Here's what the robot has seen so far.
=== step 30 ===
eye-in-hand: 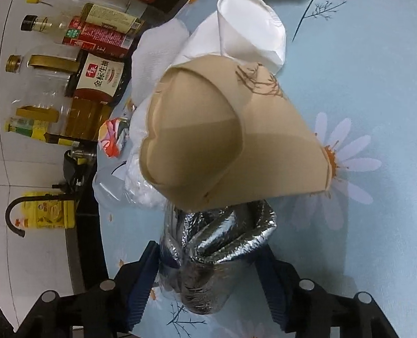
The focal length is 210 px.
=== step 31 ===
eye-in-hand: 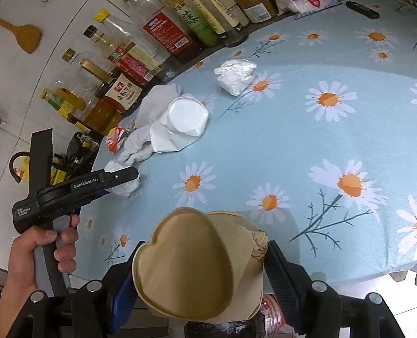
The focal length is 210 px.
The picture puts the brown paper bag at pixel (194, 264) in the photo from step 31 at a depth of 8.2 centimetres.
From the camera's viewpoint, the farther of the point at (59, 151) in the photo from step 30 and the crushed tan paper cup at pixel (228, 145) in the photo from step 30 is the point at (59, 151) in the photo from step 30.
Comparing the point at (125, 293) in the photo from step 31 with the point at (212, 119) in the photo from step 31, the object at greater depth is the point at (212, 119) in the photo from step 31.
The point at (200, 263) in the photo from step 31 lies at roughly 8.2 centimetres from the camera.
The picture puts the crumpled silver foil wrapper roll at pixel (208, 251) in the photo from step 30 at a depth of 8.3 centimetres.
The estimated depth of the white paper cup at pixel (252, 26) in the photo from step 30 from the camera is 9.7 centimetres.
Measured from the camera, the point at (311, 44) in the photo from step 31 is 23.9 centimetres away.
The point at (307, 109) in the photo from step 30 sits 11.0 centimetres from the camera.
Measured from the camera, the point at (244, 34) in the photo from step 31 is 34.0 centimetres away.
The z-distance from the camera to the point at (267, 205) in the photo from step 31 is 17.9 centimetres.
